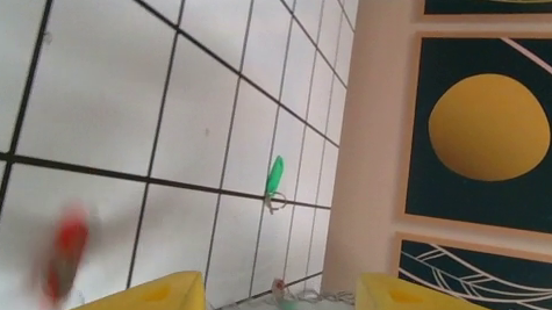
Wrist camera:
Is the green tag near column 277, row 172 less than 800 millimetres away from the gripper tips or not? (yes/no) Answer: yes
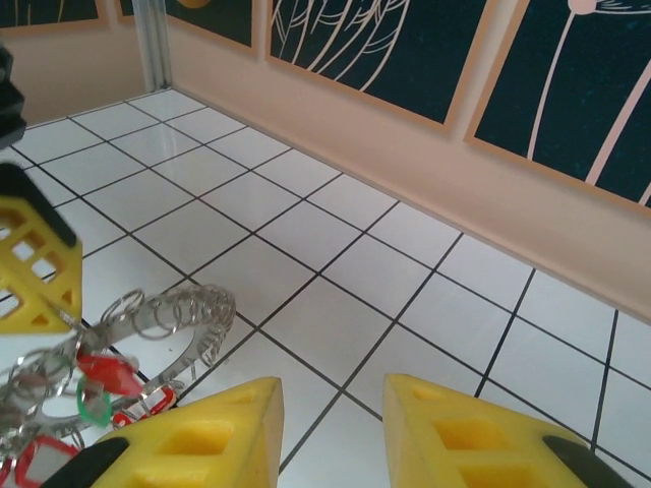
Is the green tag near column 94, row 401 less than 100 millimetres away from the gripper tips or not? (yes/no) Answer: no
